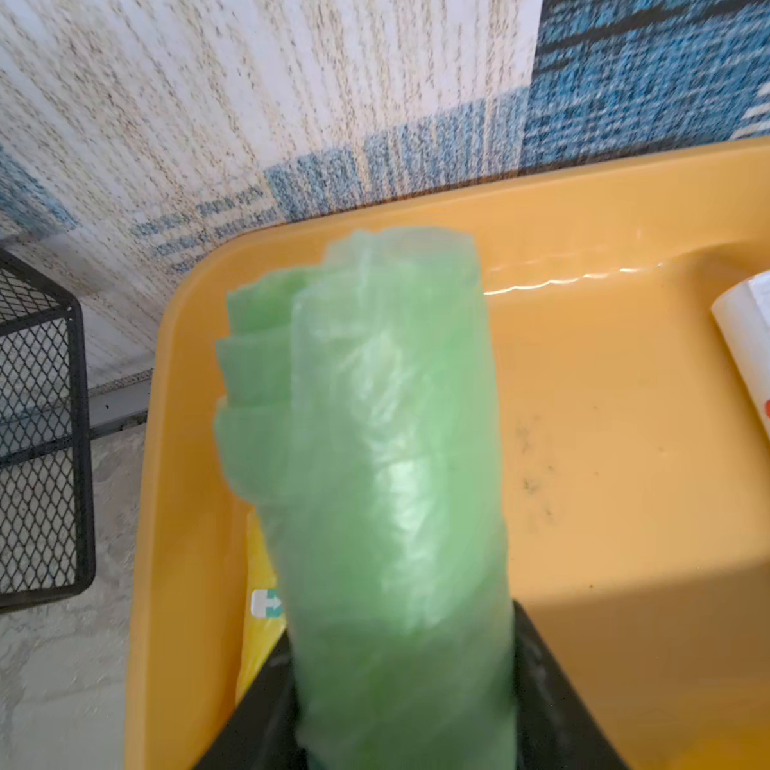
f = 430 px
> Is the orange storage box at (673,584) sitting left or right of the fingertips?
Right.
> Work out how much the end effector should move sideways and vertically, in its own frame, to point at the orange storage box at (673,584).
Right 12.5 centimetres / down 8.8 centimetres.
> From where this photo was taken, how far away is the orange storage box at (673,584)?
20.5 centimetres.
